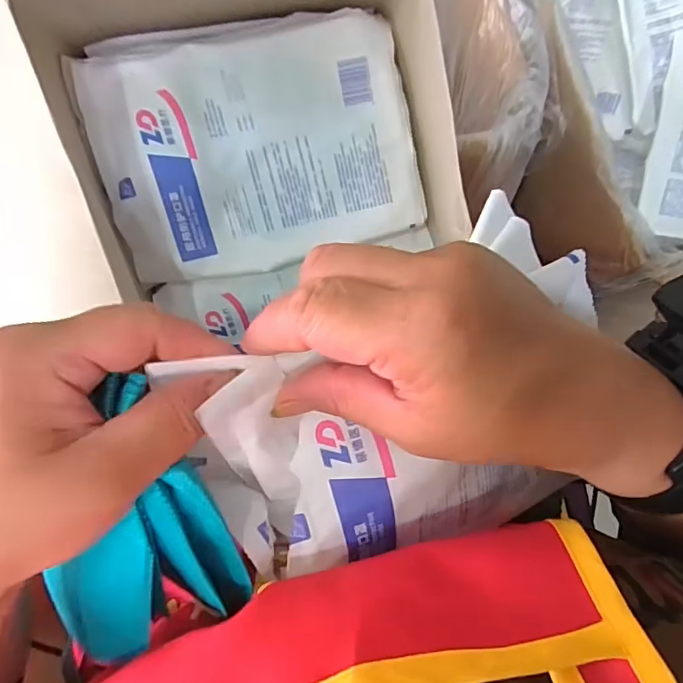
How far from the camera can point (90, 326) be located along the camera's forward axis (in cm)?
17.5

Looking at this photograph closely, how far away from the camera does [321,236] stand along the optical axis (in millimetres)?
356

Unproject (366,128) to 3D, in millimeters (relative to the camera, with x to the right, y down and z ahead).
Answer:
(17, -135, 353)

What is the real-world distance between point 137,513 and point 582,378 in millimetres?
165

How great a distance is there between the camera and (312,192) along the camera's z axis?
353mm

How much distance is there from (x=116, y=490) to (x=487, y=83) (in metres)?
0.514

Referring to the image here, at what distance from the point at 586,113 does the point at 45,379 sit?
1.633 ft

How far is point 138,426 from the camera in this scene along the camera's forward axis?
0.567 feet

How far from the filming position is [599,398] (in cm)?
17.1

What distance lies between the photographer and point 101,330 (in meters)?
0.175

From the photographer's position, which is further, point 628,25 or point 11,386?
point 628,25

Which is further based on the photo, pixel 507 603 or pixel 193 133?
pixel 193 133

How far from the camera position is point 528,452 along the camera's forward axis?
17.1cm

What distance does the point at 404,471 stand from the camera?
0.688 ft

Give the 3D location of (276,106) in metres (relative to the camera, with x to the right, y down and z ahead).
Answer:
(-0.039, -0.141, 0.340)

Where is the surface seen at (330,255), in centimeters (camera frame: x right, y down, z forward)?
(-0.3, -2.8, 18.0)

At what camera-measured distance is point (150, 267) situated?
34.6 cm

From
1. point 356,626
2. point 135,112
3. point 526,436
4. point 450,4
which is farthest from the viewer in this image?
point 450,4

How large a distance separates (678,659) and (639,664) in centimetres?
2.5

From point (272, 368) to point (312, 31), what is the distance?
23.2 centimetres

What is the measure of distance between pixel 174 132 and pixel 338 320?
22.9cm

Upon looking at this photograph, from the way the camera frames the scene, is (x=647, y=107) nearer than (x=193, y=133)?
No

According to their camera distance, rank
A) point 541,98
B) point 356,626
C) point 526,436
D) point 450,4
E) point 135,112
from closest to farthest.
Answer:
point 356,626 < point 526,436 < point 135,112 < point 541,98 < point 450,4
